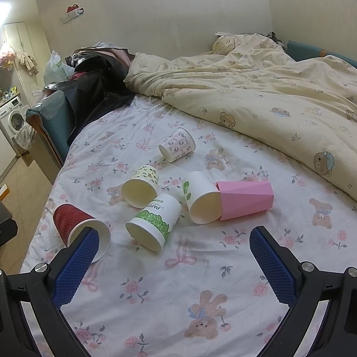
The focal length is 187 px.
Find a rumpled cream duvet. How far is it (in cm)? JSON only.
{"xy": [303, 101], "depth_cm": 44.6}
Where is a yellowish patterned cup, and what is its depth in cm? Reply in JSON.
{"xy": [142, 185], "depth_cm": 33.7}
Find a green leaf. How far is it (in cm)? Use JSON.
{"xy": [201, 198], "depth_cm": 28.8}
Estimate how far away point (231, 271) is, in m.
0.244
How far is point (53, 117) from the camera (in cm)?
51.8
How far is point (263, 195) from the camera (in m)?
0.283
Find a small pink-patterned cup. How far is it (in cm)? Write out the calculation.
Pixel: (178, 145)
Endpoints: (169, 136), (185, 155)
Span in pixels = sqrt((185 - 169)**2 + (155 - 136)**2) = 25 px
Actual span ~ 6.0 cm
Distance = focal length * actual span / span in pixels = 187 * 6.0 / 25 = 44.9 cm
